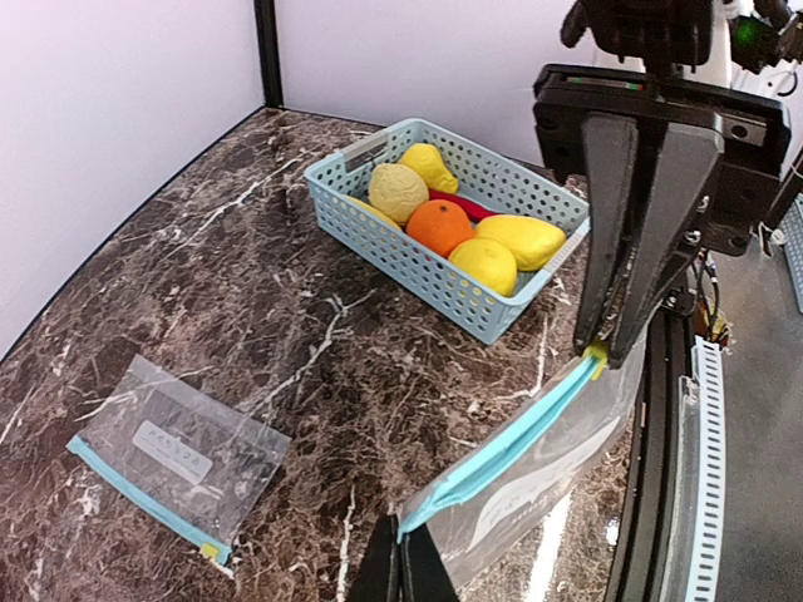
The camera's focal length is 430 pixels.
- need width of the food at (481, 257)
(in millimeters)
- 64 mm
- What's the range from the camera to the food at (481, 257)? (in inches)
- 16.4 in
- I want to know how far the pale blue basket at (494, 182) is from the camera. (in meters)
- 0.543 m
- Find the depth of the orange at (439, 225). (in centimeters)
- 45.5 cm
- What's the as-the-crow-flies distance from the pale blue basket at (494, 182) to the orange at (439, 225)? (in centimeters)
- 14.4 cm
